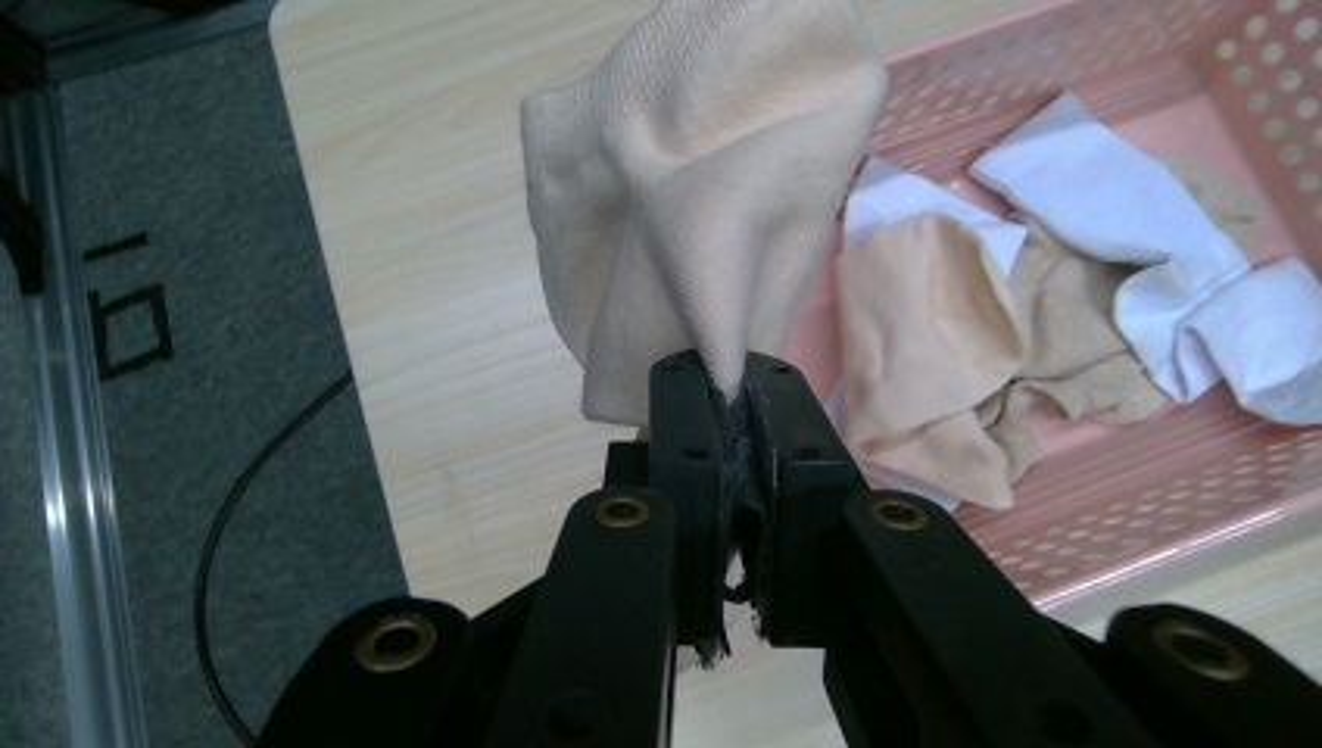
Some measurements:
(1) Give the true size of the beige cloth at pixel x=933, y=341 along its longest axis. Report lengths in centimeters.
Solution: It comes to about 11.3cm.
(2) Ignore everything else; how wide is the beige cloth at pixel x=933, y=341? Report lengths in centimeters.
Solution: Just about 7.0cm.
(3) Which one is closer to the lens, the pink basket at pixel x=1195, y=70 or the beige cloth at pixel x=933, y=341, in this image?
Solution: Closer: the beige cloth
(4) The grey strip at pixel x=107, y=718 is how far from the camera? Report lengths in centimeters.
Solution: Roughly 87.3cm.
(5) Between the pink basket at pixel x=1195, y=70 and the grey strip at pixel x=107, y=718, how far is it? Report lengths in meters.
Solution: roughly 1.277m
